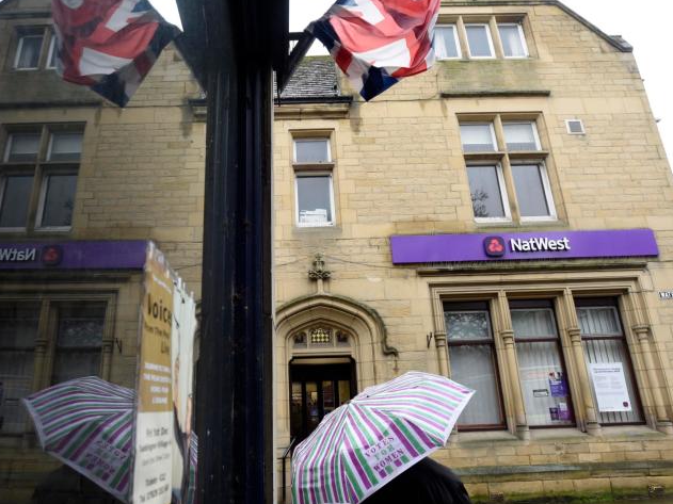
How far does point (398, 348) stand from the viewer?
7.26 meters

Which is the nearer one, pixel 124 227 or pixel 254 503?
pixel 124 227

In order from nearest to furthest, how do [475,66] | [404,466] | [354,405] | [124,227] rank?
[124,227] < [404,466] < [354,405] < [475,66]

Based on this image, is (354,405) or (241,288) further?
(354,405)

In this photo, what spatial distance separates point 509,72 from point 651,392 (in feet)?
18.4

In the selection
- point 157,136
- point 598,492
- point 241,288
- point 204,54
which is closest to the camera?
point 157,136

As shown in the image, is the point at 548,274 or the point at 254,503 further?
the point at 548,274

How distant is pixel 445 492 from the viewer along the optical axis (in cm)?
293

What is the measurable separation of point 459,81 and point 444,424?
7228 mm

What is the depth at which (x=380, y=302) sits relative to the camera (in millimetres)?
7469

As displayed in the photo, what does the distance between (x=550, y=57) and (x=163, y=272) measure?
1011 centimetres

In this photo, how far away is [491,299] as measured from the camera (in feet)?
26.2

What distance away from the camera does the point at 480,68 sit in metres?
9.15

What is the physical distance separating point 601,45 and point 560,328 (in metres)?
5.36

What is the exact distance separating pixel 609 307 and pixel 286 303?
514 cm

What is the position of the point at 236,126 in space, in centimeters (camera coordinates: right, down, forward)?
(-40, -50, 191)

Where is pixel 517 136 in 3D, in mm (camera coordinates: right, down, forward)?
(3118, -2027, 9030)

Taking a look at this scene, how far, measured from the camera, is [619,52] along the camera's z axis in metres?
9.57

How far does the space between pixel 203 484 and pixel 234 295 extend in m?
0.61

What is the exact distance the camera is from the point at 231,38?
1.89 meters

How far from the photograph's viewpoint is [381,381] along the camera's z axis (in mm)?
7144

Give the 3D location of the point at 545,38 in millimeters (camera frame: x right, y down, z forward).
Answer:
(3760, -3910, 9446)

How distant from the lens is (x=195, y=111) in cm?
137
